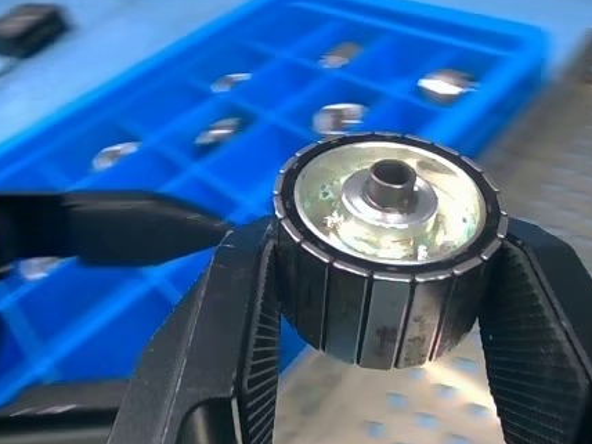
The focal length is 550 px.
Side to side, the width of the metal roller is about 3 centimeters.
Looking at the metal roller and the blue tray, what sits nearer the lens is the metal roller.
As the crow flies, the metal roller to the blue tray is 41 centimeters.
